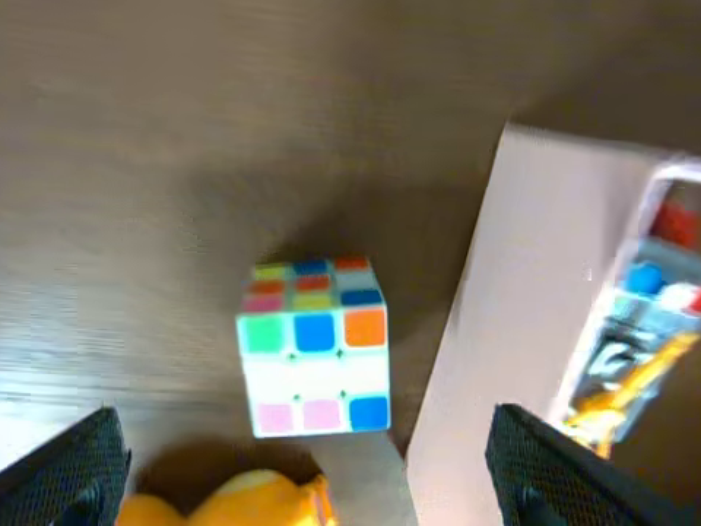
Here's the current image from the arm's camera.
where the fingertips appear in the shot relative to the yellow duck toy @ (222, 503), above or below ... above
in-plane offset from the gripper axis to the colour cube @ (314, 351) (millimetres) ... 1 right, 33 down
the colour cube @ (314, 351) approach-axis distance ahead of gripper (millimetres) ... 72
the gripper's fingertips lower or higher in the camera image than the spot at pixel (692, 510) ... higher
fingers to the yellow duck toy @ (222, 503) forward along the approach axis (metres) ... 0.09
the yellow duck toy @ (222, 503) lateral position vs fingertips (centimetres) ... 4 left
